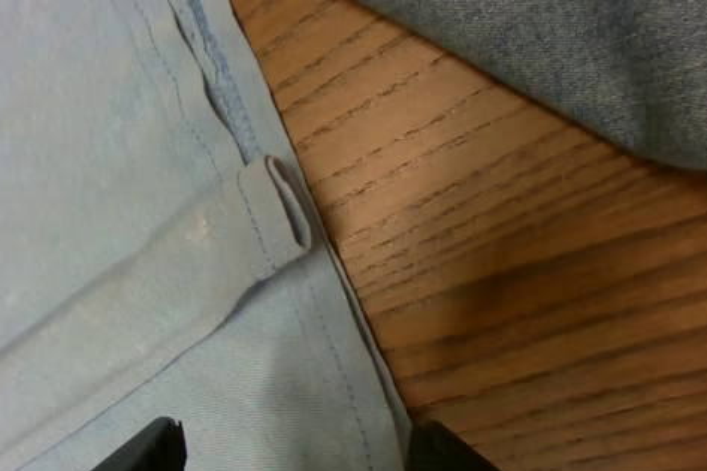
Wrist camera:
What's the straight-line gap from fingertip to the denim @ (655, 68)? 4.1in
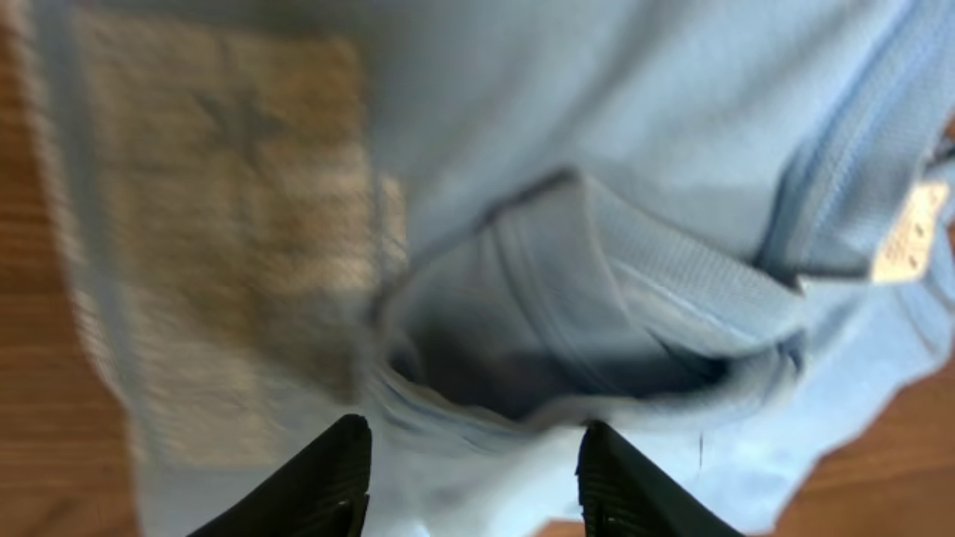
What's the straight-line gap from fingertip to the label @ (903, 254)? 4.7in
